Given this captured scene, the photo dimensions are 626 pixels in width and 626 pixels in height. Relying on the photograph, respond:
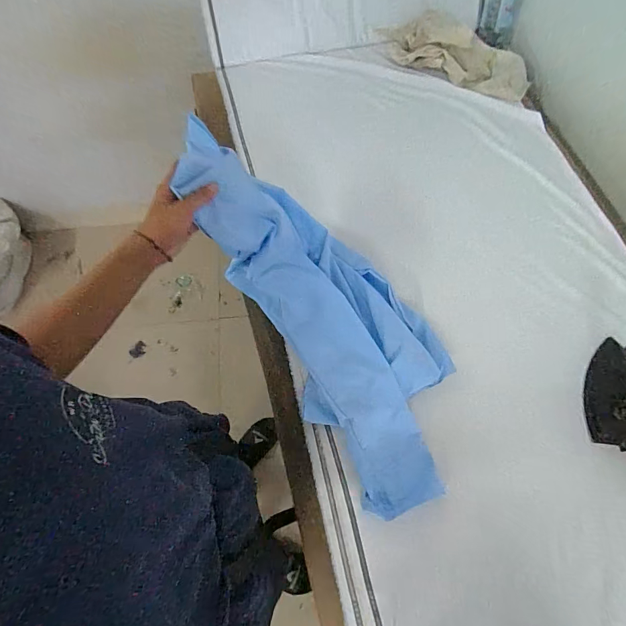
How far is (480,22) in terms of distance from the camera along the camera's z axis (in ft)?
3.33

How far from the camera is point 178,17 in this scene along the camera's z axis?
1.06 m

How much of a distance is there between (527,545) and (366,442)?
0.30m

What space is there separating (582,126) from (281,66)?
887 mm

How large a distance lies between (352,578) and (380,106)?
107.8cm

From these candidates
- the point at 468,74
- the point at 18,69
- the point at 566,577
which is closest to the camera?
the point at 566,577

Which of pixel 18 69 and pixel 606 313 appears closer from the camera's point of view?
pixel 606 313

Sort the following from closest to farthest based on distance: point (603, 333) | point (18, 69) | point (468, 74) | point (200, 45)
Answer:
point (603, 333) < point (468, 74) < point (200, 45) < point (18, 69)

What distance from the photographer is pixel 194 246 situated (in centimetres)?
160.1

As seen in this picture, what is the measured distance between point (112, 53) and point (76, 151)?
0.43 metres

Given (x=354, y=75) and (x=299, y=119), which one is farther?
(x=299, y=119)

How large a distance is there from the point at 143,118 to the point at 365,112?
890mm

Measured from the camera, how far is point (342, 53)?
1019 millimetres

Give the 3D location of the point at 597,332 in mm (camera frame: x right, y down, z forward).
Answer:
(548, 38, 723)

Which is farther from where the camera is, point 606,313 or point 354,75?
point 354,75

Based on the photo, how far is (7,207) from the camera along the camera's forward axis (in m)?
1.61

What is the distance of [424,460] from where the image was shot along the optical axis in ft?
2.02

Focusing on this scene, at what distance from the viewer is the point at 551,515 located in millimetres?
614

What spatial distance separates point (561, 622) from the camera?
0.55 meters

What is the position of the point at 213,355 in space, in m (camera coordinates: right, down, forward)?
(-0.428, 0.183, 1.614)

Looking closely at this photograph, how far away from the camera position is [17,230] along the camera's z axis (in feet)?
5.01

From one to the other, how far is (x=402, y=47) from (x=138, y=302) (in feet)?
4.46

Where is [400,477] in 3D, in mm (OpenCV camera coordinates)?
(143, 269, 612)
